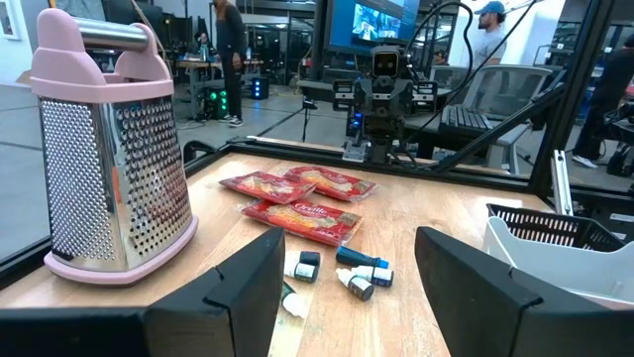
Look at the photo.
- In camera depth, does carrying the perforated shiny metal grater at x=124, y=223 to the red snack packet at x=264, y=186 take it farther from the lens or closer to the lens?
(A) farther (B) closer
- A
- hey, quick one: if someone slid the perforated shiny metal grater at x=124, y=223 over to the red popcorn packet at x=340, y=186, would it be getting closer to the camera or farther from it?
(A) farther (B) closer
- A
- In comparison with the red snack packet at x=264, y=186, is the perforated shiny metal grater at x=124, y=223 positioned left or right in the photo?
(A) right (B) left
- B
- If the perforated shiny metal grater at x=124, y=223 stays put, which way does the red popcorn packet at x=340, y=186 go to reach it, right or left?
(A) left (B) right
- A
